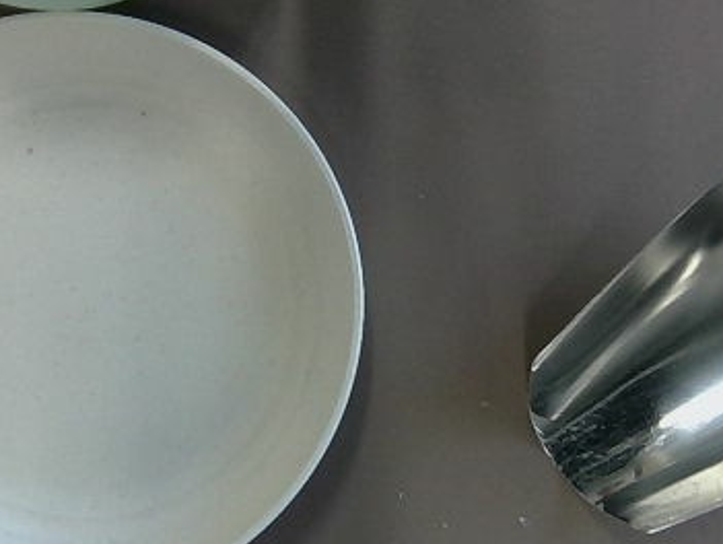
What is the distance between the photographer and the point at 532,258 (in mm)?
341

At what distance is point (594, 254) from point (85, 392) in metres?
0.189

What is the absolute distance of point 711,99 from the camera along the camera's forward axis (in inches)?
13.33

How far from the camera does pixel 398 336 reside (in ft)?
1.131

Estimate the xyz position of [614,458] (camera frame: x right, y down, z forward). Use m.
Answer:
(0.088, 0.065, 0.323)

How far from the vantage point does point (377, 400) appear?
1.126 ft

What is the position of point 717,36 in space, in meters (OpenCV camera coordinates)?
(0.130, -0.087, 0.341)

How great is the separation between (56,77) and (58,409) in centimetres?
12.0

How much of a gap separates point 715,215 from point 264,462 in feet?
0.578

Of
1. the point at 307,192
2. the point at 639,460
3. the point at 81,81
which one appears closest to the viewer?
the point at 639,460

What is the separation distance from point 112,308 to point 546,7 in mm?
192

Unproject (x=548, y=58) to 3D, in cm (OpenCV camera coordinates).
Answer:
(6.9, -7.8, 34.7)

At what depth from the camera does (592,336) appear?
1.042ft

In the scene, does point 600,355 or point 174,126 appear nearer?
point 600,355

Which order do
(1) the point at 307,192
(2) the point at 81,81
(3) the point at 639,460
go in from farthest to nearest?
(2) the point at 81,81
(1) the point at 307,192
(3) the point at 639,460

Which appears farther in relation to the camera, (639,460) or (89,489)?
(89,489)

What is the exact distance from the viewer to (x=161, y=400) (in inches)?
13.81

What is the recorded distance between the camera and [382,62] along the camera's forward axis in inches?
13.96

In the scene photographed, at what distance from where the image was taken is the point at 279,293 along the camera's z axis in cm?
34.9

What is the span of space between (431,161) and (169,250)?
0.100 meters

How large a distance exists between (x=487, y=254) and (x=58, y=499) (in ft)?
0.577

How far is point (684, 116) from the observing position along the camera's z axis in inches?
13.35
